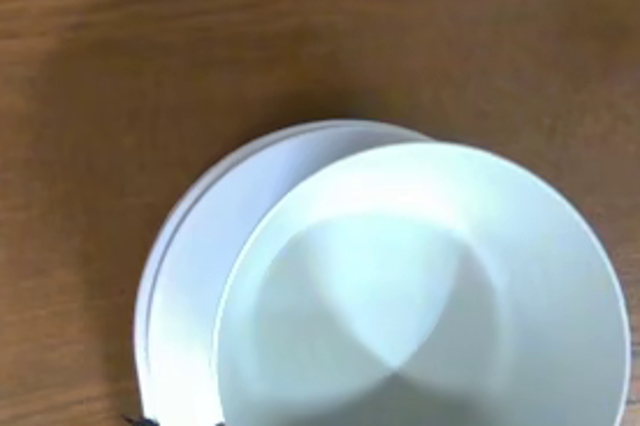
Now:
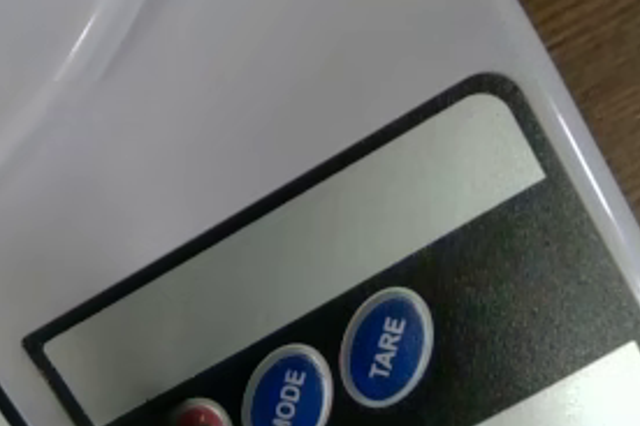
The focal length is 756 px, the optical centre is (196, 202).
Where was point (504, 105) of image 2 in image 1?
out of view
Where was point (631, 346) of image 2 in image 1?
out of view
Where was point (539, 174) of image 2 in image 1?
out of view
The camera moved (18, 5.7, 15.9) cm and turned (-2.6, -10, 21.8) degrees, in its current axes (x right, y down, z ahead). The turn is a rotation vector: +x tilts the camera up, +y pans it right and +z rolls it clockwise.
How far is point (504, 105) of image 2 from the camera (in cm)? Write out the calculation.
In image 1: out of view, so can't triangulate
Depth by eye ≈ 9.0 cm
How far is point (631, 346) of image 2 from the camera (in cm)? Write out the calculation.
In image 1: out of view, so can't triangulate
Depth by eye ≈ 9.3 cm
